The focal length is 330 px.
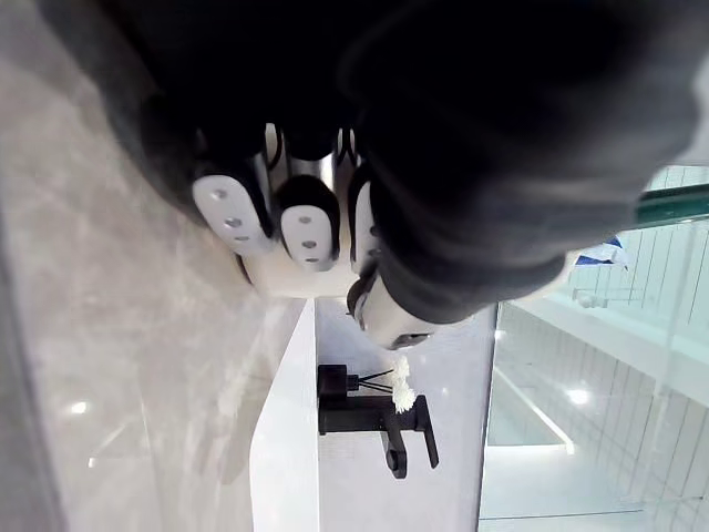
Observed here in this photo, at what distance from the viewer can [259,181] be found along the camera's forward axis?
0.09m

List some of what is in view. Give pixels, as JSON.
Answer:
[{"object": "black faucet", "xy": [372, 416]}]

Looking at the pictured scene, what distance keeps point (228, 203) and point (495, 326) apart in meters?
0.56

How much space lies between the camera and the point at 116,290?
6.1cm

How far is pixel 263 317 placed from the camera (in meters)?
0.17

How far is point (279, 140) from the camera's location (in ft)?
0.32

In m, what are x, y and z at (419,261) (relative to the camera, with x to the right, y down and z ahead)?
(0.012, -0.003, 0.072)

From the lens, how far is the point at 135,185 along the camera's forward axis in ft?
0.22

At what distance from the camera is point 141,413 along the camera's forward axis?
0.217ft

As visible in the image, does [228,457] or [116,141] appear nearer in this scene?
[116,141]

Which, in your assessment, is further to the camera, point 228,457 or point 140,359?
point 228,457

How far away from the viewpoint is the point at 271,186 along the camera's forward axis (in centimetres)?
9.8

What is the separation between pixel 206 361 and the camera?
0.10m

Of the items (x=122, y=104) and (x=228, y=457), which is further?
(x=228, y=457)

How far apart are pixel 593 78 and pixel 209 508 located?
0.453 feet

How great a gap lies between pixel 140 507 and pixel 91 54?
8.6 centimetres

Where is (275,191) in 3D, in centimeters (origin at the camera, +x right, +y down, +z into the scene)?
(-2.6, -2.5, 9.9)

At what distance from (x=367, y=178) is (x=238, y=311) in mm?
84
